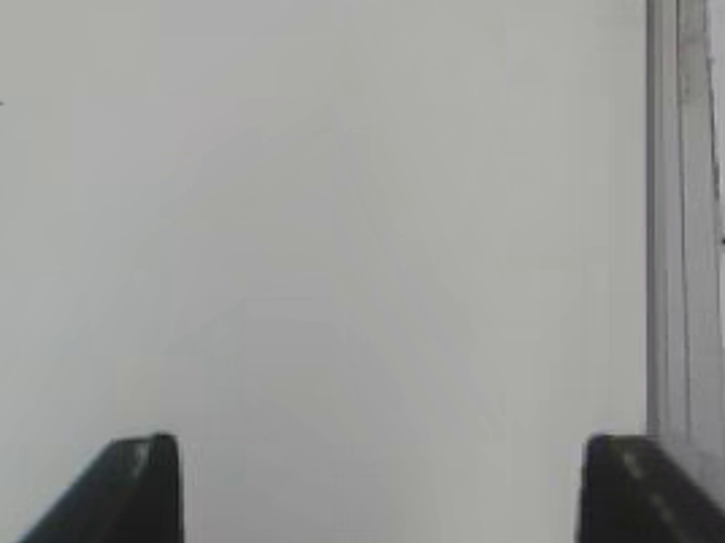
Need depth of the white table at <228, 66> from the camera.
A: 0.771m
B: 0.475m
B
Find the depth of pixel <355, 503>.
A: 0.200m
B: 0.380m
B
I'd like the distance from the camera to pixel <688, 190>.
A: 0.310m
B: 0.620m
C: 0.439m
C
How far back from the lens is pixel <596, 301>?
A: 1.003m
B: 0.420m
C: 0.649m
B
Tell me the distance from the viewpoint to pixel <261, 171>.
A: 0.211m
B: 0.947m
C: 0.100m
D: 0.448m
D
